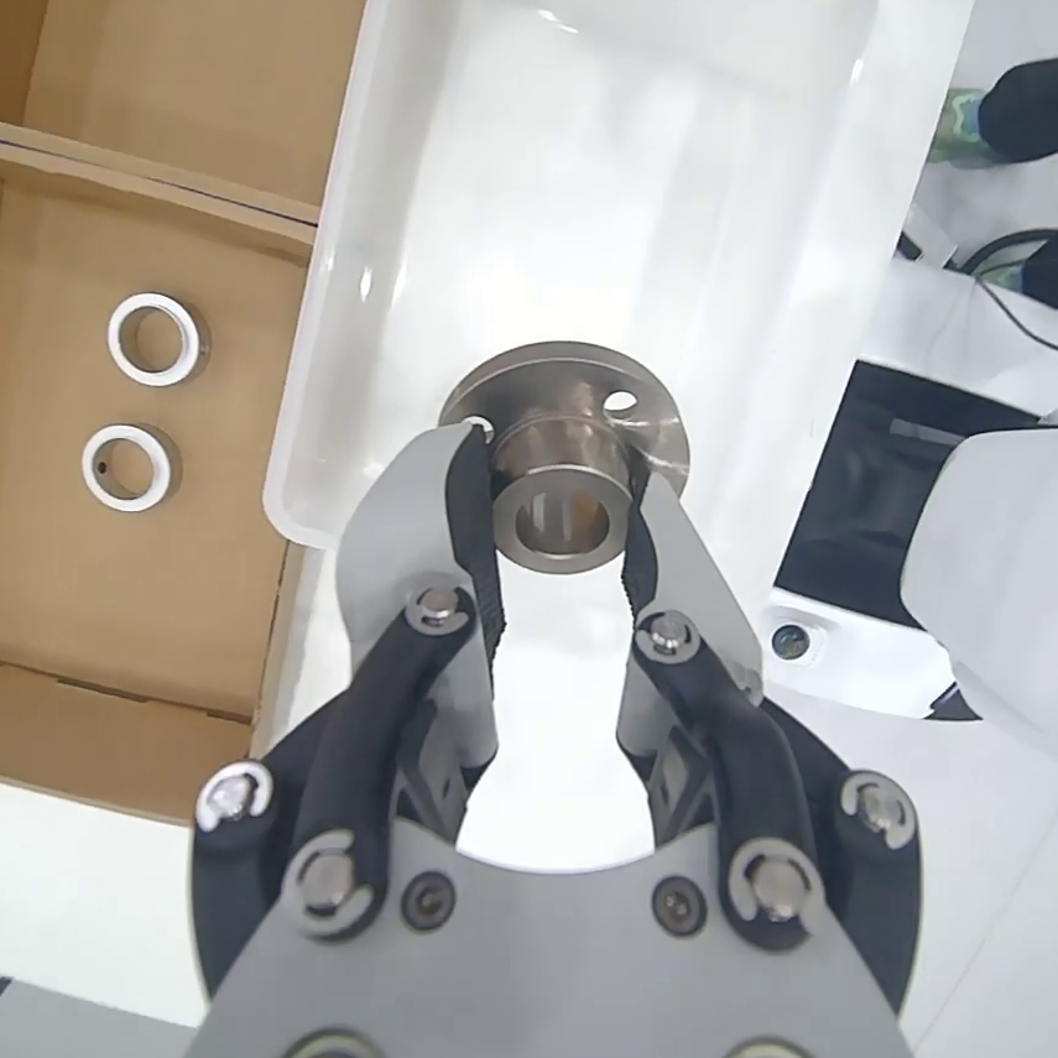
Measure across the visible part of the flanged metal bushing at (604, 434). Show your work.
True size ≈ 4.2 cm
Opposite edges: (493, 487), (673, 402)
Size in pixels = √((673 − 493)² + (487 − 402)²) = 199 px
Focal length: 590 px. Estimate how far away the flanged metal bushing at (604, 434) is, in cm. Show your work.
Depth = focal length × true size / size in pixels = 590 × 4.2 / 199 = 12.5 cm
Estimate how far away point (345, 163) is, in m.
0.233
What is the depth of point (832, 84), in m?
0.243
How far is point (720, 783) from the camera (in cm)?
7.0
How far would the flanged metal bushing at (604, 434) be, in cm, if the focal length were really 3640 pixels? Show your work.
Depth = focal length × true size / size in pixels = 3640 × 4.2 / 199 = 76.8 cm
